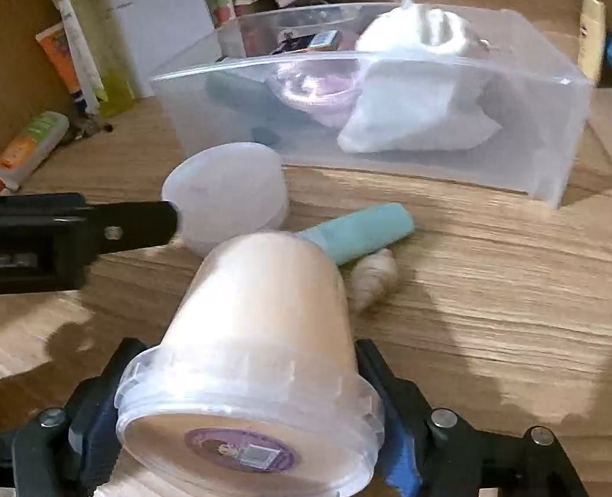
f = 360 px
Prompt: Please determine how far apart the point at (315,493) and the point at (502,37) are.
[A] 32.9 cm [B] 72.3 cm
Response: [A]

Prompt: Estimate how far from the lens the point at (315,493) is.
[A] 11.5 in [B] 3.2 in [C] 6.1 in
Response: [B]

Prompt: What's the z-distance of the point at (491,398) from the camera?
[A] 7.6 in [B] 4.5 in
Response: [B]

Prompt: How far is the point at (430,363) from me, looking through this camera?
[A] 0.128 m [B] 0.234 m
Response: [A]

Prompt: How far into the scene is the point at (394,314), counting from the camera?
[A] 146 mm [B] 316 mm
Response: [A]

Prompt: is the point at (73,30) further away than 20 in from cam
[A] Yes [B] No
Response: [B]

